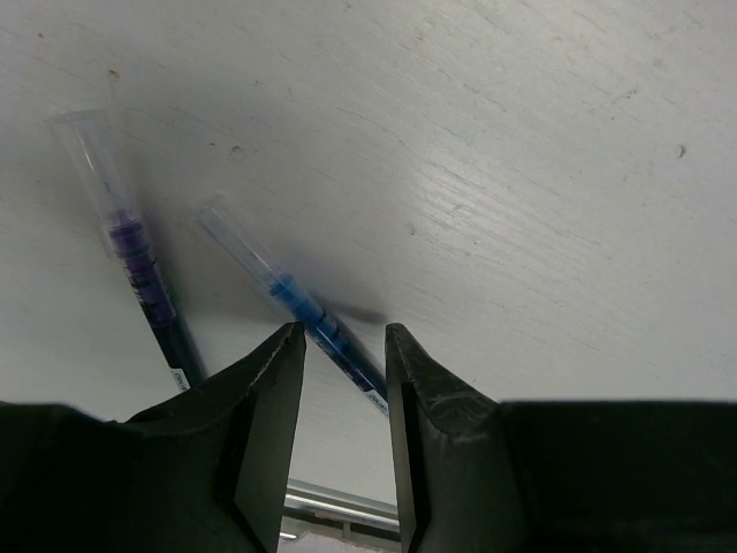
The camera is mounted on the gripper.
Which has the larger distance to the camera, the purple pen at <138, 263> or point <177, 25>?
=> the purple pen at <138, 263>
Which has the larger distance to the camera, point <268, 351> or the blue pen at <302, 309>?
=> the blue pen at <302, 309>
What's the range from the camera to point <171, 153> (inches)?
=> 4.8 in
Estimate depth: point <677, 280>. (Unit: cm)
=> 15.0 cm
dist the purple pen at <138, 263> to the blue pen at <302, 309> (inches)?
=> 2.0 in
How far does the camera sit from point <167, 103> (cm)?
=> 11.6 cm
